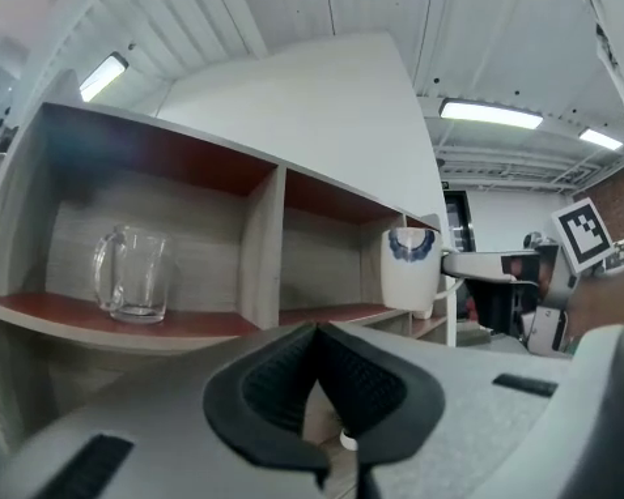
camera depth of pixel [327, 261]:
45.0 cm
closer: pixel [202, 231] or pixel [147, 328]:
pixel [147, 328]
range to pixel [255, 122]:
96.6 cm
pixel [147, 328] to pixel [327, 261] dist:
35.5 cm
